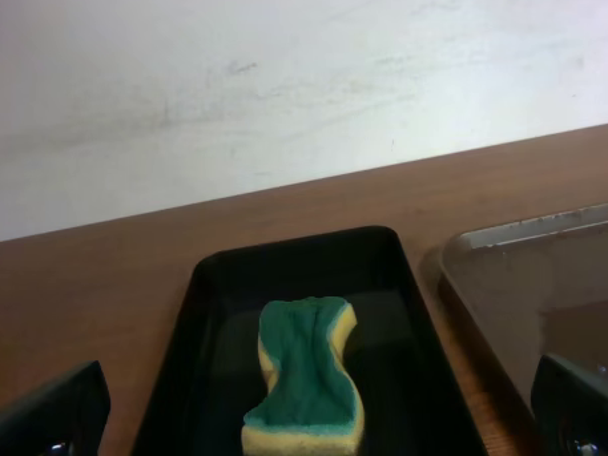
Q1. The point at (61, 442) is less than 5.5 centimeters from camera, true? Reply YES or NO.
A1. NO.

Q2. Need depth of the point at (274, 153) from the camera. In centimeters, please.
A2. 61.5 centimeters.

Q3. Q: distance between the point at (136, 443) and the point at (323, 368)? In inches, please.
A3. 4.7 inches.

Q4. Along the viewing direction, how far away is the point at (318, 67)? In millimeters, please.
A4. 561 millimeters.

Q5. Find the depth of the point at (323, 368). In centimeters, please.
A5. 27.6 centimeters.

